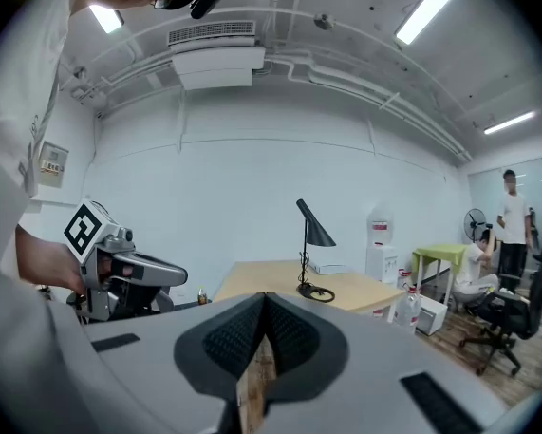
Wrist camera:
Measured from the camera, is the lamp at (318, 232) farther than pixel (246, 141)? True or false?
=> false
Pixel (340, 234): less than 3 ft from camera? True or false?
=> false
Is the gap between the camera and pixel (202, 256) smaller than 10 ft? True or false?
=> true
Out of pixel (394, 299) and pixel (196, 101), which one is the farther away?
=> pixel (196, 101)
Please determine how far apart pixel (225, 228) and the lamp at (318, 232) are.
=> 3.6 ft
How far off is pixel (153, 185) from whoever took this picture?
=> 4.7 ft
What distance separates pixel (225, 228) from the camera?
=> 4.9 ft
